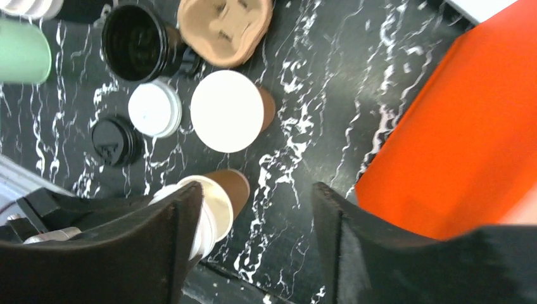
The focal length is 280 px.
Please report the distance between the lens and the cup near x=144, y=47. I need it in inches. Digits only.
14.6
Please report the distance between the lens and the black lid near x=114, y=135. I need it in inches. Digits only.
17.7
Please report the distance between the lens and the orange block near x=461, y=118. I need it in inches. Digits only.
6.9
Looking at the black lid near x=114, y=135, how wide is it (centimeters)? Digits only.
8.3
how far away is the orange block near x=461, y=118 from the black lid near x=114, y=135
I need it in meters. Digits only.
0.467
